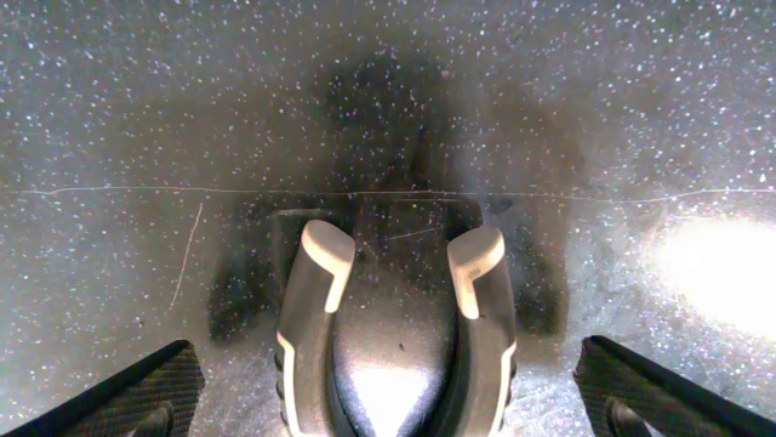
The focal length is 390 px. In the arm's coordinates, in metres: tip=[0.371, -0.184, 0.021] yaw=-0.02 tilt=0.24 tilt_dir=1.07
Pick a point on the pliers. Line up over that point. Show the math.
Pliers: pixel (318, 322)
Going straight down, the gripper lands at: (379, 346)
Gap right in the image ≈ -0.013 m
Gap up in the image ≈ 0.017 m
Image right, in the arm's axes = (cos(yaw), sin(yaw)) = (cos(-0.02), sin(-0.02)) = (1.000, -0.020)
Image up, in the arm's axes = (-sin(yaw), cos(yaw)) = (0.020, 1.000)
Move = gap right × image right + gap up × image up = -0.013 × (1.000, -0.020) + 0.017 × (0.020, 1.000) = (-0.013, 0.017) m
Goal = tip + move = (0.371, -0.184) + (-0.013, 0.017) = (0.358, -0.167) m
Distance to move = √((-0.013)² + 0.017²) = 0.021 m
Lined up before the move (within 0.02 m)? 0.021 ≥ 0.02, so no
